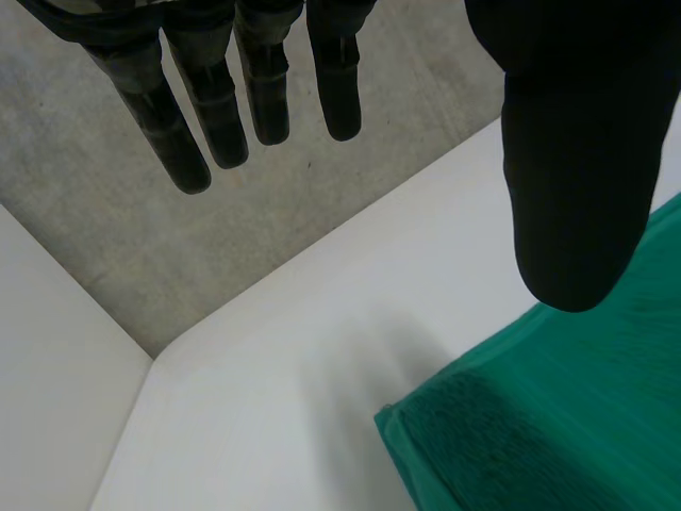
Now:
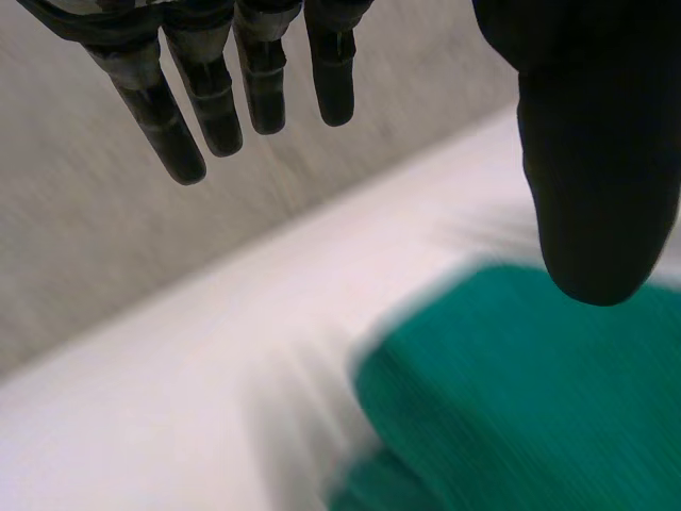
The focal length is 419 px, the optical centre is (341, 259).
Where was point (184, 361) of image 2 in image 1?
[396, 285]
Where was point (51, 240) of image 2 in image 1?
[214, 188]
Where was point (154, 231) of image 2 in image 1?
[311, 170]
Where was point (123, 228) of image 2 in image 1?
[280, 169]
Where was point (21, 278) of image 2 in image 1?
[191, 230]
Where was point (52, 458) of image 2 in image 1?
[279, 391]
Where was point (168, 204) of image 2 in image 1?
[322, 139]
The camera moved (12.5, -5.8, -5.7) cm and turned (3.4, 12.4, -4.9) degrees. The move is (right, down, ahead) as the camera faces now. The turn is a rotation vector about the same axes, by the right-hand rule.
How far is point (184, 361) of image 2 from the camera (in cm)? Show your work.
Same point in image 1: (396, 285)
Lens distortion: small
Without the rotation = (396, 285) rotated by (-3.4, -12.4, 4.9) degrees = (302, 311)
Parallax in x = 302 - 184 = 118 px
Pixels from centre = 302 - 341 = -39 px
Depth = (focal length * move right - pixels from centre * move ahead) / parallax = (419 * 12.5 - (-39) * (-5.7)) / 118 = (5237.5 - 222.3) / 118 = 5015.2 / 118 = 42.5 cm
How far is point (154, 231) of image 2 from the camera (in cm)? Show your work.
Same point in image 1: (311, 170)
Lens distortion: small
Without the rotation = (311, 170) rotated by (-3.4, -12.4, 4.9) degrees = (225, 187)
Parallax in x = 225 - 154 = 71 px
Pixels from centre = 225 - 341 = -116 px
Depth = (focal length * move right - pixels from centre * move ahead) / parallax = (419 * 12.5 - (-116) * (-5.7)) / 71 = (5237.5 - 661.2) / 71 = 4576.3 / 71 = 64.5 cm
